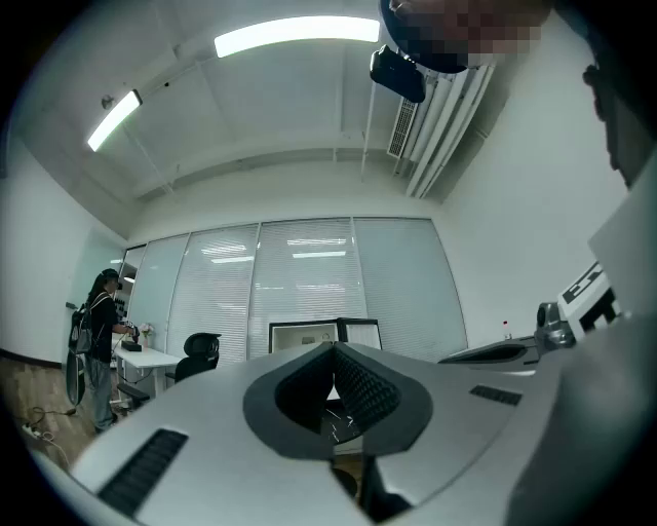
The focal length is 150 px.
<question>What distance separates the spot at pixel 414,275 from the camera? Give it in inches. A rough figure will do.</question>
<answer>Estimated at 60 in.</answer>
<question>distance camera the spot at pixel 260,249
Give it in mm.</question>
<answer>Estimated at 1623 mm.</answer>
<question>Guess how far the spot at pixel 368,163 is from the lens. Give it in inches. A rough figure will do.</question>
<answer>88 in.</answer>
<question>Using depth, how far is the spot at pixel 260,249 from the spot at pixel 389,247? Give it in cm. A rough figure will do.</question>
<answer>It's about 144 cm.</answer>
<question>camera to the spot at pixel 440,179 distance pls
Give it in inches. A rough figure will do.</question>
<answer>Approximately 74 in.</answer>
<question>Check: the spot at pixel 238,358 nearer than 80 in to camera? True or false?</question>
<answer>True</answer>
